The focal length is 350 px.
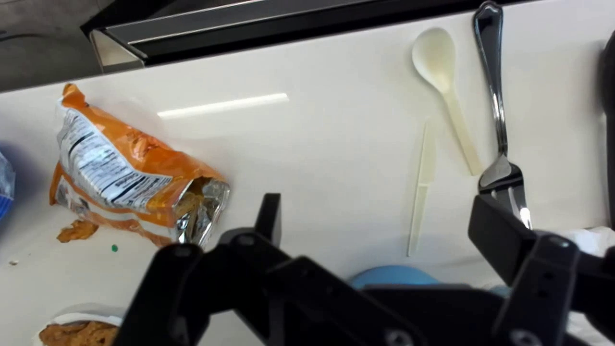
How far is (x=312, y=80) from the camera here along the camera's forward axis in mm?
315

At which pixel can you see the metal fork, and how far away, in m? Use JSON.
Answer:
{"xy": [497, 101], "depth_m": 0.322}

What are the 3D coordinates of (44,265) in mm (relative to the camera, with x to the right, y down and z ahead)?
(-289, 99, 385)

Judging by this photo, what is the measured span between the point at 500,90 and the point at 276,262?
0.303 m

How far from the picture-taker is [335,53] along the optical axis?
1.007ft

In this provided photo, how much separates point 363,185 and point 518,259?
228 millimetres

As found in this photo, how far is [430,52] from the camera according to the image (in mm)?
307

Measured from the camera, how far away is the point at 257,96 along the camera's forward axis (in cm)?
31.9

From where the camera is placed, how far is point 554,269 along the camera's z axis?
9.4 cm

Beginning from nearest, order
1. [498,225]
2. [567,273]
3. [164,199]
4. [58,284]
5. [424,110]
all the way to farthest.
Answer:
1. [567,273]
2. [498,225]
3. [164,199]
4. [424,110]
5. [58,284]

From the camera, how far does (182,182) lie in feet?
0.900

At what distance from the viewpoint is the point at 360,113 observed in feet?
1.067

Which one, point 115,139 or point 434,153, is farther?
point 434,153

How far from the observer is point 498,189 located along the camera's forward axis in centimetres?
34.9

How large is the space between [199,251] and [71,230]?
338 mm

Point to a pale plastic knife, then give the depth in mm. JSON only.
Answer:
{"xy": [422, 185], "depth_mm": 352}

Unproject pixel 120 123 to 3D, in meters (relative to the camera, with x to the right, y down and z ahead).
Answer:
(-0.160, -0.043, 0.299)

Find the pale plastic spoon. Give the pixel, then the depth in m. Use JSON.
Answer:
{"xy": [450, 98], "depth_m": 0.321}

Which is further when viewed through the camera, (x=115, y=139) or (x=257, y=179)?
(x=257, y=179)

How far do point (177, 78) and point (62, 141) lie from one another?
10.5 centimetres
